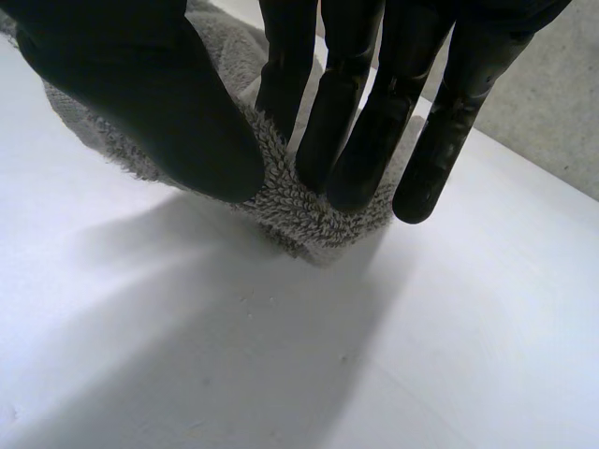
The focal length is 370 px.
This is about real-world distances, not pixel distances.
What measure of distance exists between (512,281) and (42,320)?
0.267 metres

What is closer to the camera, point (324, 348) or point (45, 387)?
point (45, 387)

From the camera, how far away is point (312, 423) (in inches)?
4.99

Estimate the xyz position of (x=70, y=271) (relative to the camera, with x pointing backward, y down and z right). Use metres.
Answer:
(-0.135, 0.019, -0.083)

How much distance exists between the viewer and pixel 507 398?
6.72 inches

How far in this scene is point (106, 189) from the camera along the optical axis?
6.84 inches

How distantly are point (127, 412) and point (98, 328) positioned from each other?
0.030 metres

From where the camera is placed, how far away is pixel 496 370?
7.15 inches

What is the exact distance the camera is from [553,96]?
20.75 inches

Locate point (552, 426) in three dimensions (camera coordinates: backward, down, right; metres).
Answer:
(-0.169, 0.095, 0.119)

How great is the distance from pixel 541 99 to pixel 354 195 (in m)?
0.564

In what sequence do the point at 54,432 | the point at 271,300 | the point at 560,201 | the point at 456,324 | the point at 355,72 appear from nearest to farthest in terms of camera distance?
the point at 54,432 → the point at 355,72 → the point at 271,300 → the point at 456,324 → the point at 560,201

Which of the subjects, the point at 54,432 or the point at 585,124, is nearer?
the point at 54,432

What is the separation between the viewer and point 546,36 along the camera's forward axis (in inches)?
20.03

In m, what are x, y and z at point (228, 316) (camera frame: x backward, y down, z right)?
(-0.146, 0.038, -0.027)

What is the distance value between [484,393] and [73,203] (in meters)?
0.204

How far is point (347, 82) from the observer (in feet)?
0.433

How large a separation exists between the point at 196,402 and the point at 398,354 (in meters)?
0.091

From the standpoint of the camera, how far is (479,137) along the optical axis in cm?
55.7

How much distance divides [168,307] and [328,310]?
7.0cm

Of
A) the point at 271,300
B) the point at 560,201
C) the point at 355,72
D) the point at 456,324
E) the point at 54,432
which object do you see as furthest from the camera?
the point at 560,201

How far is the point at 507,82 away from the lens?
55.2 centimetres

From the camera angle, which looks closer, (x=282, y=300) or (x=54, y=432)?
(x=54, y=432)
